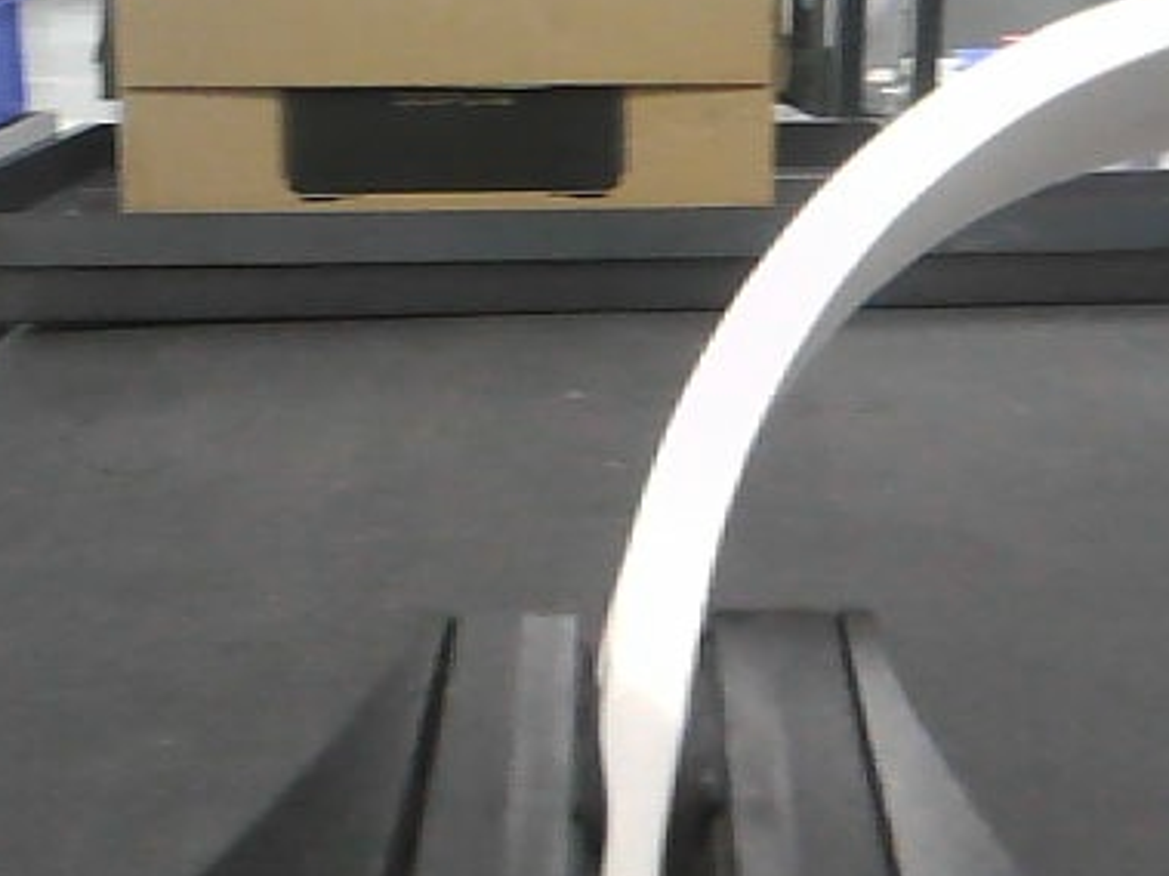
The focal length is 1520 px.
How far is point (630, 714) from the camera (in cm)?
9.3
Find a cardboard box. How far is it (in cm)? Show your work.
Location: (325, 53)
Endpoints: (118, 57), (775, 52)
Size in pixels = sqrt((775 - 118)^2 + (57 - 52)^2) = 657 px
True size: about 44.3 cm
Depth = focal length * true size / size in pixels = 1520 * 44.3 / 657 = 102.5 cm
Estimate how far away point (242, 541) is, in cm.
71.3
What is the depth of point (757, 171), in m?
1.055
